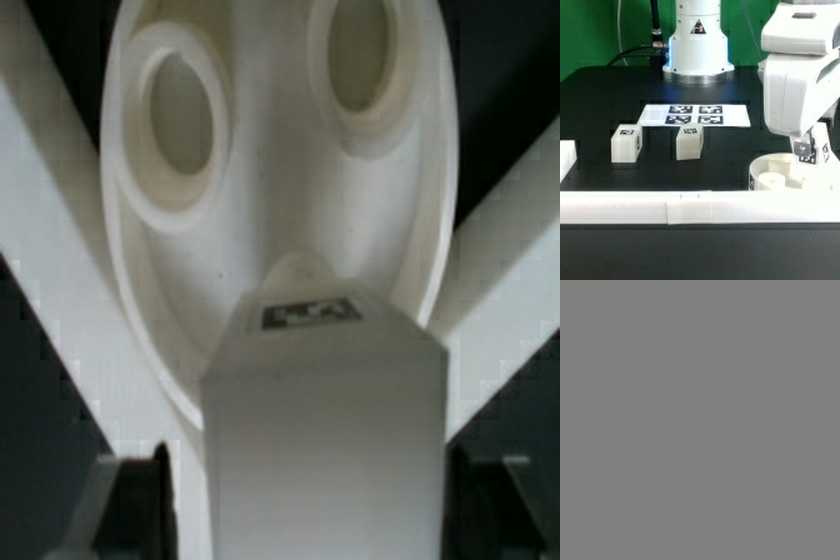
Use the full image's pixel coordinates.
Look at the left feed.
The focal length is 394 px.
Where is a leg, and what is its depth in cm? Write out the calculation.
Position in the image: (321, 413)
Edge pixels: (203, 413), (444, 413)
Span in the image = 444 - 203 = 241 px
Real span ≈ 3.6 cm
Depth = focal length · real span / span in the image = 394 · 3.6 / 241 = 5.9 cm
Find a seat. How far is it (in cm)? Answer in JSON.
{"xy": [251, 238], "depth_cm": 13.9}
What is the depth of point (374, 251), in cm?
14.1
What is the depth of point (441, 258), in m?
0.121
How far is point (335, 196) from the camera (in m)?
0.138
